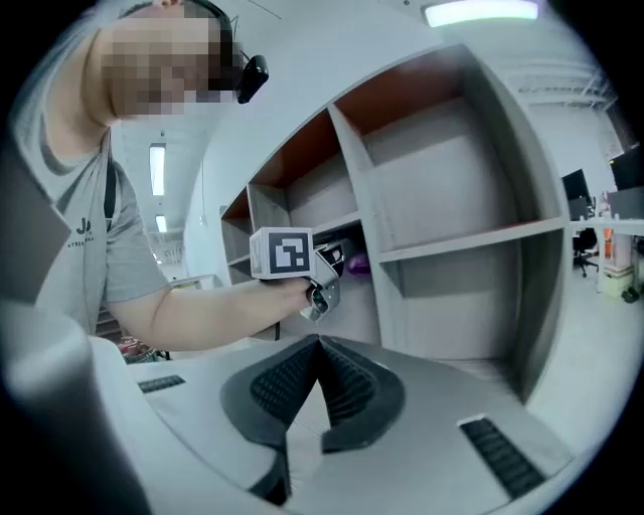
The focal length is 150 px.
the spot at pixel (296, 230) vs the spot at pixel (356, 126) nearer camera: the spot at pixel (296, 230)
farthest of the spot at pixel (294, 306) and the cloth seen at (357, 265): the cloth seen at (357, 265)
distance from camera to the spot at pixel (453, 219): 22 cm
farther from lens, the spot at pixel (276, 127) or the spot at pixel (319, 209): the spot at pixel (276, 127)
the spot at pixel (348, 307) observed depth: 40 cm
